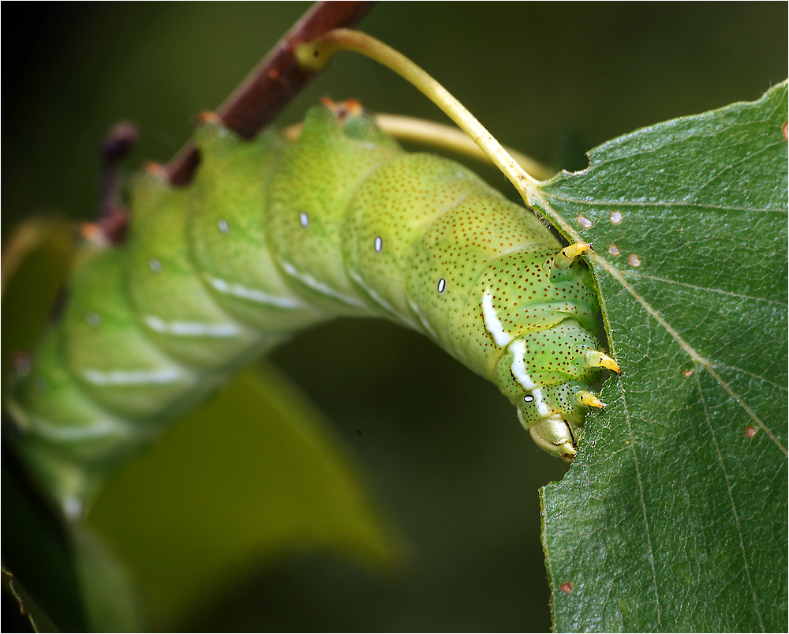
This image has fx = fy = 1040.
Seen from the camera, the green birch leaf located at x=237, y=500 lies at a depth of 0.088 metres.
